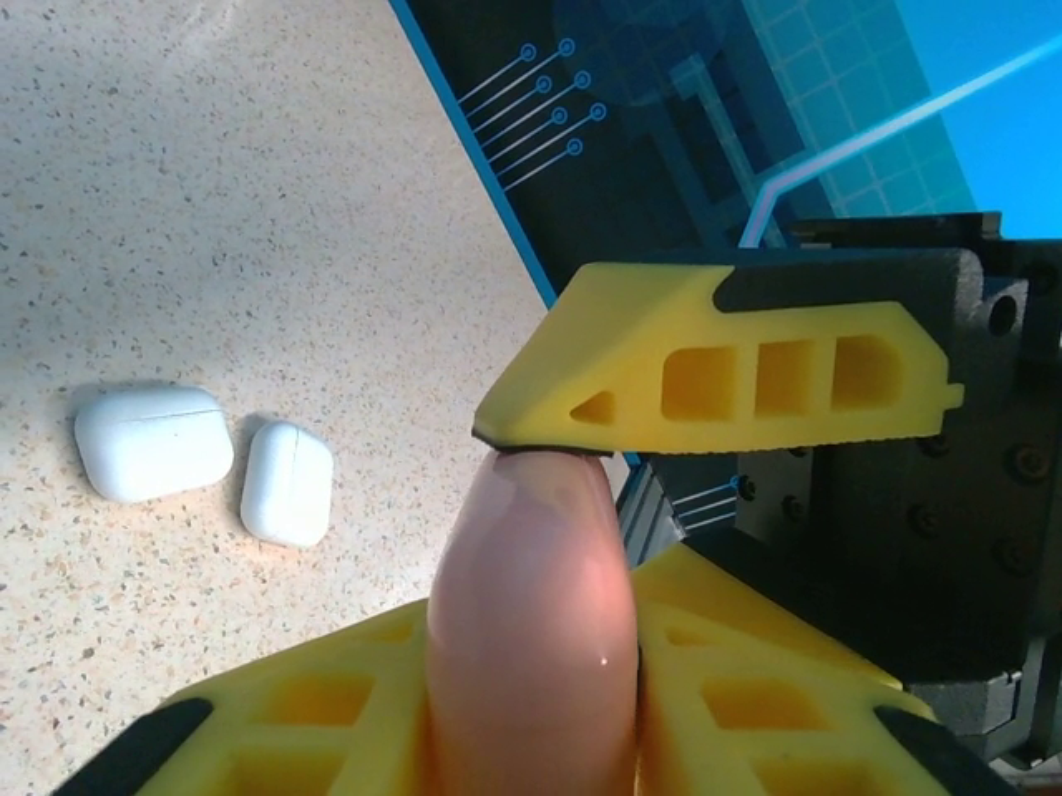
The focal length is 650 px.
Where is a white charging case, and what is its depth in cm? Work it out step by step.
Location: (286, 506)
Edge pixels: (279, 542), (299, 428)
Apparent size = √((299 − 279)² + (542 − 428)²) = 116 px
True size ≈ 5.6 cm
Depth = focal length × true size / apparent size = 650 × 5.6 / 116 = 31.4 cm
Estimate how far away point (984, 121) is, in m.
0.578
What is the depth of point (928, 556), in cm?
11.8
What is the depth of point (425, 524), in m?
0.405
